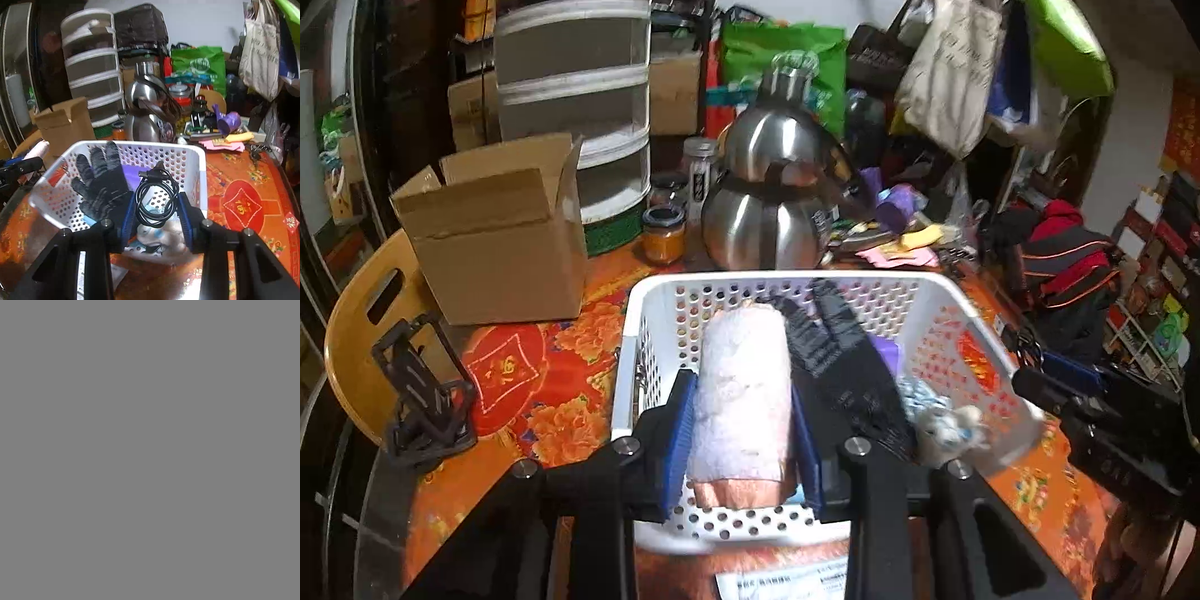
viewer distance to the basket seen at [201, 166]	21.7 centimeters
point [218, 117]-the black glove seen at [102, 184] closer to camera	the black glove seen at [102, 184]
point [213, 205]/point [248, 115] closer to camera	point [213, 205]
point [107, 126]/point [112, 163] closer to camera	point [112, 163]
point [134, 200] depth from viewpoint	11.9 centimeters
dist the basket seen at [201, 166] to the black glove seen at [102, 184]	16.9 centimeters
